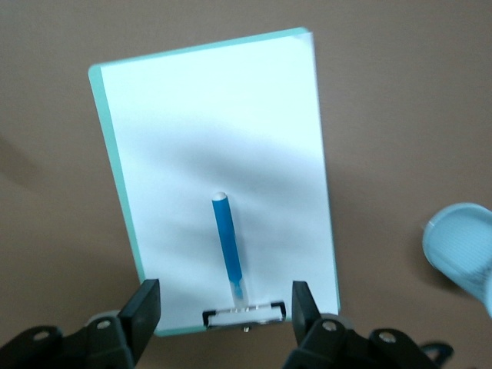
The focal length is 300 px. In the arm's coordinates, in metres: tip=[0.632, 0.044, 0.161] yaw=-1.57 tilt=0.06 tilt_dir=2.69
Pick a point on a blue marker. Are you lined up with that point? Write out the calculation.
Blue marker: at (219, 200)
Going straight down, the gripper lands at: (240, 216)
Gap right in the image: about -0.020 m
Gap up in the image: about 0.020 m
Image right, in the arm's axes = (cos(yaw), sin(yaw)) = (cos(-1.57), sin(-1.57)) = (0.001, -1.000)
Image up, in the arm's axes = (-sin(yaw), cos(yaw)) = (1.000, 0.001)
Move = gap right * image right + gap up * image up = -0.020 * (0.001, -1.000) + 0.020 * (1.000, 0.001) = (0.020, 0.020) m
New position = tip + move = (0.632, 0.044) + (0.020, 0.020) = (0.652, 0.064) m
Length of the move = sqrt(0.020^2 + 0.020^2) = 0.028 m
Lined up (within 0.02 m)? 0.028 >= 0.02, so no
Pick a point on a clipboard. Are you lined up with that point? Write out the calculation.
Clipboard: at (202, 121)
Going straight down, the gripper lands at: (240, 216)
Gap right in the image: about -0.036 m
Gap up in the image: about 0.101 m
Image right, in the arm's axes = (cos(yaw), sin(yaw)) = (cos(-1.57), sin(-1.57)) = (0.001, -1.000)
Image up, in the arm's axes = (-sin(yaw), cos(yaw)) = (1.000, 0.001)
Move = gap right * image right + gap up * image up = -0.036 * (0.001, -1.000) + 0.101 * (1.000, 0.001) = (0.101, 0.036) m
New position = tip + move = (0.632, 0.044) + (0.101, 0.036) = (0.733, 0.080) m
Length of the move = sqrt(0.101^2 + 0.036^2) = 0.107 m
Lined up (within 0.02 m)? 0.107 >= 0.02, so no
